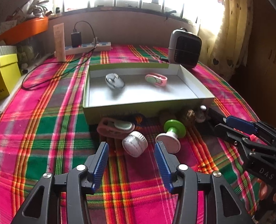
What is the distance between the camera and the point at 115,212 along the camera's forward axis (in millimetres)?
90

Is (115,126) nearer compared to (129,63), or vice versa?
(115,126)

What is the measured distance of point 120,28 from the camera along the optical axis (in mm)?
518

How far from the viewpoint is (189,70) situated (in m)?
0.382

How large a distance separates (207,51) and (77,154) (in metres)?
0.937

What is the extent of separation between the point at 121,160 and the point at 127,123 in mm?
48

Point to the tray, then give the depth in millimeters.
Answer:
(197, 88), 252 millimeters

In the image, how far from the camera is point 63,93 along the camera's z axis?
0.215 m

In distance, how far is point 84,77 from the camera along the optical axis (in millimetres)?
263

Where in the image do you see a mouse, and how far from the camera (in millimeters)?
(114,81), 225 millimeters

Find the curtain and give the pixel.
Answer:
(227, 31)

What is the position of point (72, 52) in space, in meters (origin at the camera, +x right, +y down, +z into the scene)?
(-0.265, -0.250, 0.396)

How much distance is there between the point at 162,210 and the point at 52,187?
0.112 m

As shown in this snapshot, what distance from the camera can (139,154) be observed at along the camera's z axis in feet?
0.430

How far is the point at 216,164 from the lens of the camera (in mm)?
139

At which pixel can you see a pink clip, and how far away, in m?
[155,79], 0.261 m

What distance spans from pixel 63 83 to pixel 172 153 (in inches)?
10.63

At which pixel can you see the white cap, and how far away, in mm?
[134,143], 129 mm

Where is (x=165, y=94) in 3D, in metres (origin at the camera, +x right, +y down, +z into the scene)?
(0.059, -0.036, 0.244)

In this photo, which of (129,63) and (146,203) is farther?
(129,63)

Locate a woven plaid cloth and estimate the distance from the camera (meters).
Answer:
(34, 137), 0.133 meters

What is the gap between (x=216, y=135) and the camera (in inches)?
5.20

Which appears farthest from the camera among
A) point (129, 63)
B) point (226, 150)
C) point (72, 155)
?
point (129, 63)
